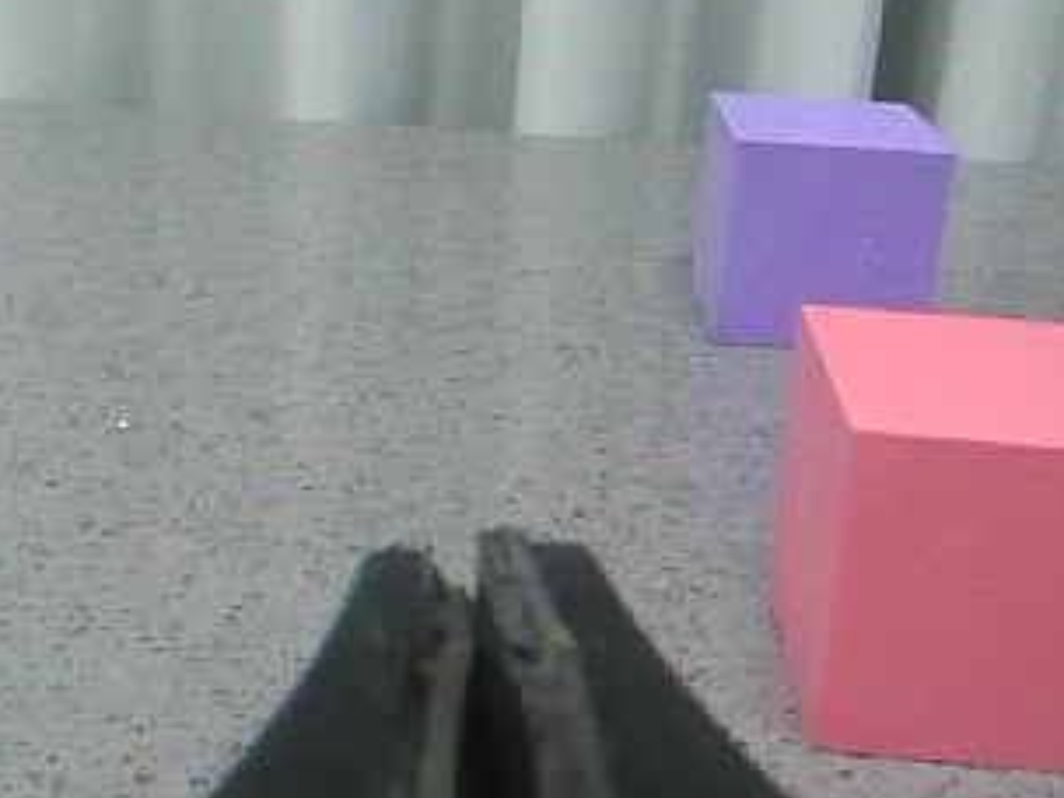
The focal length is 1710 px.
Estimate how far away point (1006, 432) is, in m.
0.281
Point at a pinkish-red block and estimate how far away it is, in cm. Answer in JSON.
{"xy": [999, 491], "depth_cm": 28.1}
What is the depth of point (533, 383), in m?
0.450
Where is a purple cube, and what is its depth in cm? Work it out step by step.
Location: (827, 194)
Opposite edges: (700, 215), (941, 230)
Apparent span = √((941 − 700)² + (230 − 215)²) = 241 px
Real span ≈ 6.8 cm
Distance from the camera = focal length × real span ÷ apparent span = 1710 × 6.8 ÷ 241 = 48.2 cm
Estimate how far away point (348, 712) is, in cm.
9.5
